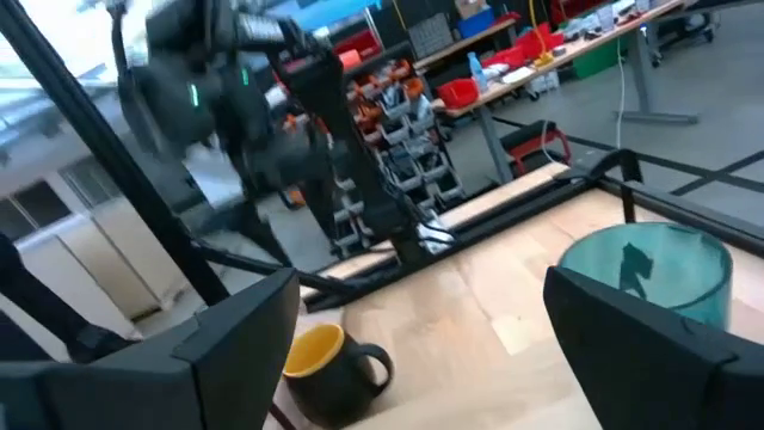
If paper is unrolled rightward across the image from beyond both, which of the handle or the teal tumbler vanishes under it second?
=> The teal tumbler.
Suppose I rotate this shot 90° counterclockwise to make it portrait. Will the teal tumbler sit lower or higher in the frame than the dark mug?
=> Higher.
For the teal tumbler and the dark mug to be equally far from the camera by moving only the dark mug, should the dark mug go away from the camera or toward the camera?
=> Toward the camera.
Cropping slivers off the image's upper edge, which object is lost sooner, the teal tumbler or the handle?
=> The teal tumbler.
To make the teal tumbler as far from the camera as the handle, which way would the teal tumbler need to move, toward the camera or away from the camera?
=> Away from the camera.
